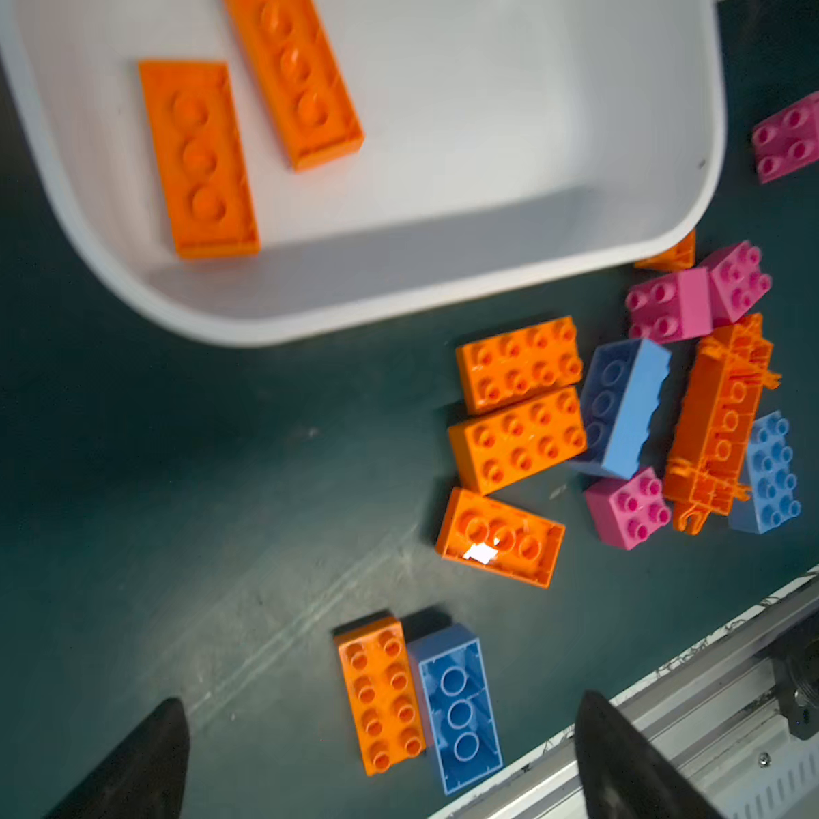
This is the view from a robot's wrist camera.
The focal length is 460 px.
> Scanning the photo from top to bottom, do you reach the pink lego at (800, 134) before the blue brick at (450, 686)? Return JSON.
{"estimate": "yes"}
> If the blue brick at (450, 686) tows the pink lego at (800, 134) behind it, which way is the pair heading in the image, right or left? Return JSON.
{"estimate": "left"}
> Calling sorted(objects, key=lambda o: o.y) on pixel coordinates with y pointing down, which is first, the blue lego at (759, 513) or the pink lego at (800, 134)? Return JSON.
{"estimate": "the pink lego"}
> Going sideways from the right border of the picture to the blue lego at (759, 513), would the path cross the blue brick at (450, 686)'s horizontal position? Return JSON.
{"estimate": "no"}
> Zoomed in at the bottom of this image and scrolling up, which of the blue lego at (759, 513) or the blue brick at (450, 686) comes into view first? Return JSON.
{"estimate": "the blue brick"}
